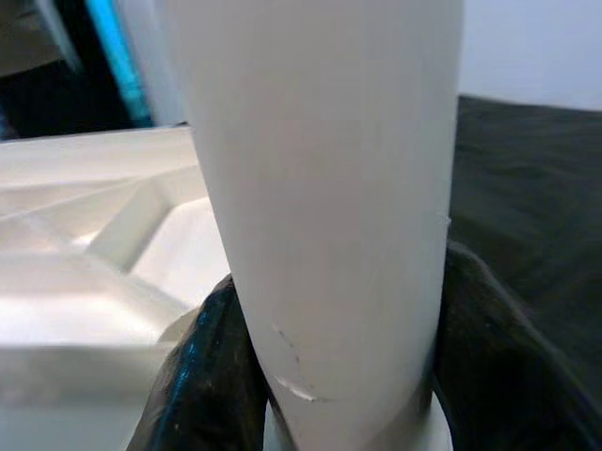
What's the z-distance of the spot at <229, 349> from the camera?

6.1 centimetres.

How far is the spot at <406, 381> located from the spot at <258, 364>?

2.5 centimetres.

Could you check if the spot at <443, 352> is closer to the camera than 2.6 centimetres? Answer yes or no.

No.

